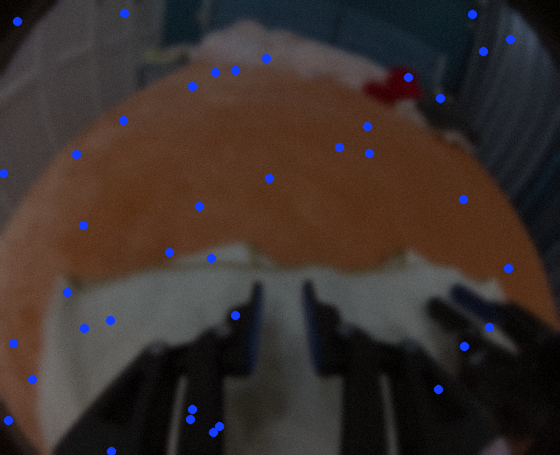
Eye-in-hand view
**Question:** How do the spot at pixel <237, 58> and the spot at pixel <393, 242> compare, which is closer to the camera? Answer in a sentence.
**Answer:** Checking the spot at pixel <237, 58> against the spot at pixel <393, 242>, the one with less depth is the spot at pixel <393, 242>.

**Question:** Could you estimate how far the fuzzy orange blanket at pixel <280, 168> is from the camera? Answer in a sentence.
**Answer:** The distance between the lens and the fuzzy orange blanket at pixel <280, 168> is 33.3 centimetres.

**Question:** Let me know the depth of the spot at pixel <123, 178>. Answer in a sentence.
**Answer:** The spot at pixel <123, 178> appears at a camera distance of 26.0 centimetres.

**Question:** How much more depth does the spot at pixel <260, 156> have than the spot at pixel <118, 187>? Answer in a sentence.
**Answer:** From the viewpoint, the spot at pixel <260, 156> is farther than the spot at pixel <118, 187> by approximately 9.6 centimetres.

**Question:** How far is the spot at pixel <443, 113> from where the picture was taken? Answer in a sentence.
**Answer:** By my estimate, the spot at pixel <443, 113> is 66.6 centimetres from the camera.

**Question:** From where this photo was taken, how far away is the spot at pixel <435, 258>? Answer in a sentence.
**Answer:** Measured from the camera, the spot at pixel <435, 258> is 27.3 centimetres away.

